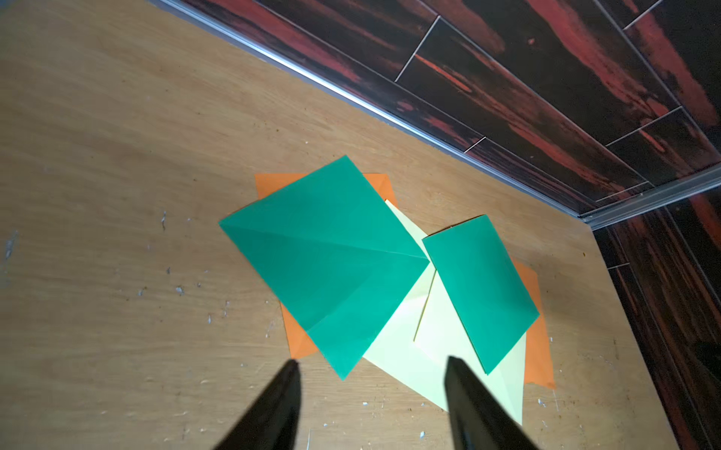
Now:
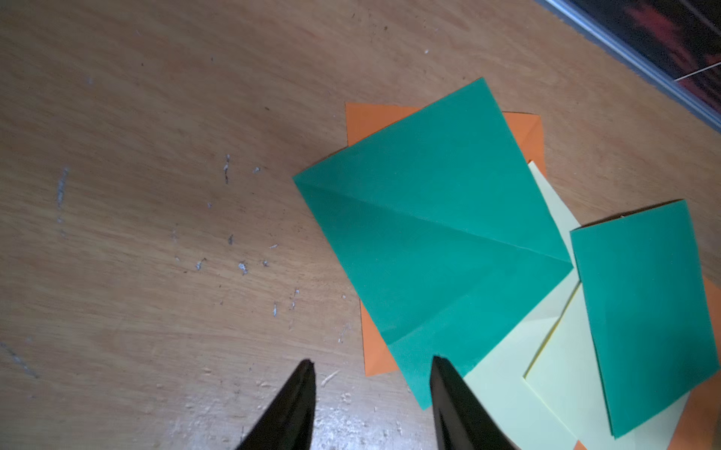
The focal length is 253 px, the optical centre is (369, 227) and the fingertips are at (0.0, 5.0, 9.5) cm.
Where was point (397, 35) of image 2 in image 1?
[285, 134]
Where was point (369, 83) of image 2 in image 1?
[269, 161]
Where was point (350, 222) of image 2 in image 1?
[265, 249]
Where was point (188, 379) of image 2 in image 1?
[130, 390]
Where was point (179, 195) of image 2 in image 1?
[122, 242]
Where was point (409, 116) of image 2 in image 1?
[301, 179]
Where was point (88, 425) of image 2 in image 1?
out of view
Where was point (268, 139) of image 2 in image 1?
[197, 199]
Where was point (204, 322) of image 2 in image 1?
[145, 338]
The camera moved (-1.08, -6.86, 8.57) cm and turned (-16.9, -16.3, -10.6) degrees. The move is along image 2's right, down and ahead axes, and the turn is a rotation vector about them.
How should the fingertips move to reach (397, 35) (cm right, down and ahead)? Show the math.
Same point in image 1: (285, 134)
Lens distortion: small
Without the rotation = (285, 134) rotated by (16.9, 16.3, 10.6) degrees = (380, 33)
Parallax in x = 380 - 397 = -17 px
Pixels from centre = 380 - 369 = 11 px
Depth = (focal length · move right - pixels from centre · move ahead) / parallax = (253 · (-1.08) - 11 · 8.57) / (-17) = (-273.24 - 94.27) / (-17) = -367.51 / (-17) = 21.6 cm
Right of the camera ≈ 2.4 cm
Down from the camera ≈ -15.4 cm
From the fingertips = (right, down, depth) - fingertips = (2.4, -15.4, 21.6) - (0.0, 5.0, 9.5) = (2.4, -20.4, 12.1) cm
If I closed now, would that point be between the fingertips? no
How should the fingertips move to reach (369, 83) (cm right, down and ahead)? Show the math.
Same point in image 1: (269, 161)
Lens distortion: small, but non-square pixels can throw off triangulation
Depth by eye ≈ 19.9 cm
Right of the camera ≈ 0.0 cm
Down from the camera ≈ -10.7 cm
From the fingertips = (right, down, depth) - fingertips = (0.0, -10.7, 19.9) - (0.0, 5.0, 9.5) = (0.0, -15.7, 10.4) cm
If I closed now, would that point be between the fingertips? no
